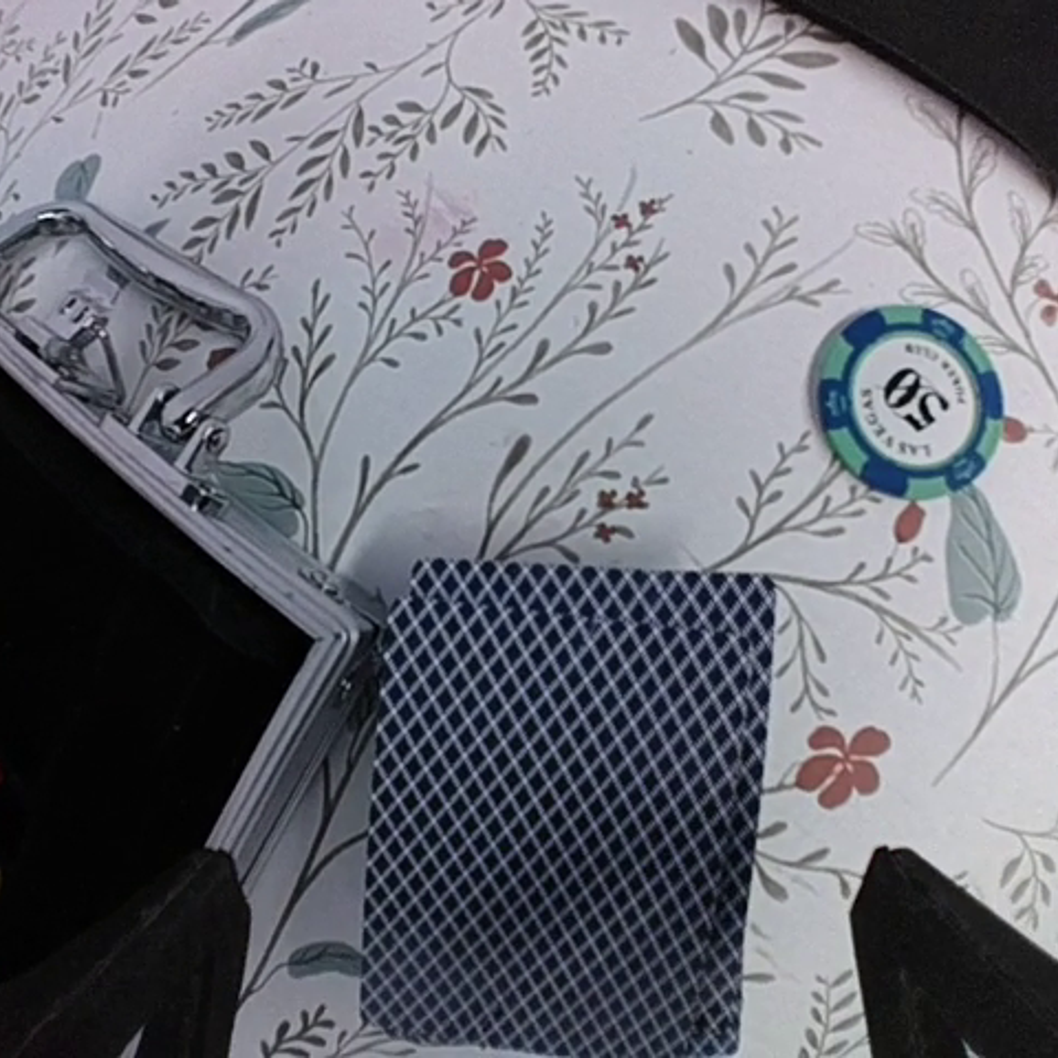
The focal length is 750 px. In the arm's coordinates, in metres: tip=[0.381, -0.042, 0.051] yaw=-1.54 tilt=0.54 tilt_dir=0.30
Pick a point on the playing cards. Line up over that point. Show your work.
Playing cards: pixel (565, 803)
Going straight down, the gripper lands at: (573, 840)
Gap right in the image ~ -0.002 m
Gap up in the image ~ 0.007 m
Image right, in the arm's axes = (cos(yaw), sin(yaw)) = (cos(-1.54), sin(-1.54)) = (0.031, -1.000)
Image up, in the arm's axes = (-sin(yaw), cos(yaw)) = (1.000, 0.031)
Move = gap right * image right + gap up * image up = -0.002 * (0.031, -1.000) + 0.007 * (1.000, 0.031) = (0.007, 0.002) m
Target = tip + move = (0.381, -0.042) + (0.007, 0.002) = (0.388, -0.040) m
Distance to move = sqrt(0.007**2 + 0.002**2) = 0.007 m
Lined up before the move (within 0.02 m)? 0.007 < 0.02, so yes
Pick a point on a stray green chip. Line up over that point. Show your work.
Stray green chip: pixel (909, 397)
Going straight down, the gripper lands at: (573, 840)
Gap right in the image ~ 0.063 m
Gap up in the image ~ 0.078 m
Image right, in the arm's axes = (cos(yaw), sin(yaw)) = (cos(-1.54), sin(-1.54)) = (0.031, -1.000)
Image up, in the arm's axes = (-sin(yaw), cos(yaw)) = (1.000, 0.031)
Move = gap right * image right + gap up * image up = 0.063 * (0.031, -1.000) + 0.078 * (1.000, 0.031) = (0.080, -0.061) m
Target = tip + move = (0.381, -0.042) + (0.080, -0.061) = (0.461, -0.103) m
Distance to move = sqrt(0.080**2 + (-0.061)**2) = 0.101 m
Lined up before the move (within 0.02 m)? 0.101 >= 0.02, so no
